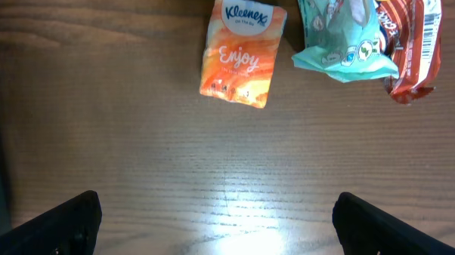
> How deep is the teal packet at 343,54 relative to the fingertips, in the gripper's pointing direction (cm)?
9.1 centimeters
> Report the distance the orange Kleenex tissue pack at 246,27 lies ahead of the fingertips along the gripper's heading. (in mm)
112 millimeters
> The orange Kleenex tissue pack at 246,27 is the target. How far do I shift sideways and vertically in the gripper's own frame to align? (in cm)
2.2 centimeters to the right, 5.5 centimeters up
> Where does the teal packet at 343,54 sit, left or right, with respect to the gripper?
right
